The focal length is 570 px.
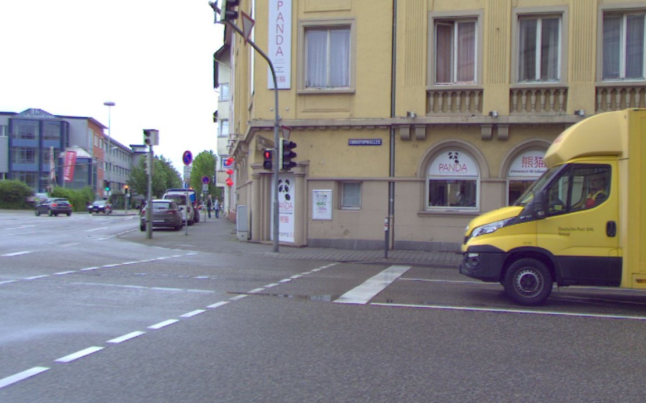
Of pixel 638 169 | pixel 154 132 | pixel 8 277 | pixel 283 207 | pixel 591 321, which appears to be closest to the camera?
pixel 591 321

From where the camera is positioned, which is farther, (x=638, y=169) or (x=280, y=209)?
(x=280, y=209)

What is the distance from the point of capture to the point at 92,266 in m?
11.9

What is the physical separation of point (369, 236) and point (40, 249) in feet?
29.6

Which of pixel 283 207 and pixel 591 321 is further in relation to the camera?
pixel 283 207

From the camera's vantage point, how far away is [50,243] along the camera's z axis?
56.2ft

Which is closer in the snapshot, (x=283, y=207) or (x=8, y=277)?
(x=8, y=277)

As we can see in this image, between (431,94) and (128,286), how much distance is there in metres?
10.5

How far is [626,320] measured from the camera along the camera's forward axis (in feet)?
23.4

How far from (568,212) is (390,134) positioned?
364 inches

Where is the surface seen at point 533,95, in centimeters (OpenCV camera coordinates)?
(595, -287, 1588)

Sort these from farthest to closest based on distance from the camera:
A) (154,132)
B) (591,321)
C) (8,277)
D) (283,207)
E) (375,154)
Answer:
(154,132), (283,207), (375,154), (8,277), (591,321)

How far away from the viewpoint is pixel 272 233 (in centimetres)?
1632

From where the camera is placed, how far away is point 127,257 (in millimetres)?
14026

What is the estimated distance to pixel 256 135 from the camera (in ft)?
58.9

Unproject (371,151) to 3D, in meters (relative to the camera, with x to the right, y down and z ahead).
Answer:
(1.47, -1.46, 17.11)

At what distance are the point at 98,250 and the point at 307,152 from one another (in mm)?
6450

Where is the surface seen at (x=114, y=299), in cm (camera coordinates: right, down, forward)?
(-298, 135, 835)

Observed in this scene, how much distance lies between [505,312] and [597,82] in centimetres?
1020

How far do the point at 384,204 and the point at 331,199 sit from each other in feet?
5.41

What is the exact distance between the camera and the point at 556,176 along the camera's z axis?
26.5 ft

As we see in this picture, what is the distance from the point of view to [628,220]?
25.8ft

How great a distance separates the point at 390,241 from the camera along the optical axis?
17.1 m
